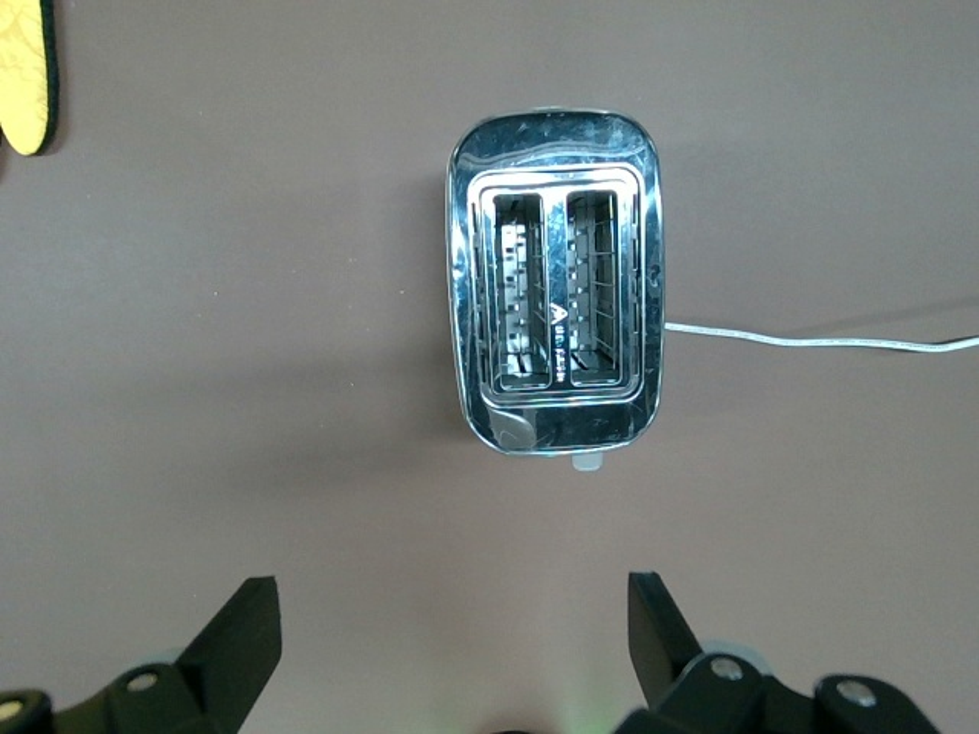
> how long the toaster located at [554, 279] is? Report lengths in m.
0.25 m
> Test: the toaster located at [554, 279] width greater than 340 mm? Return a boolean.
false
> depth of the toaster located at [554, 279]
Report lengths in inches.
17 in
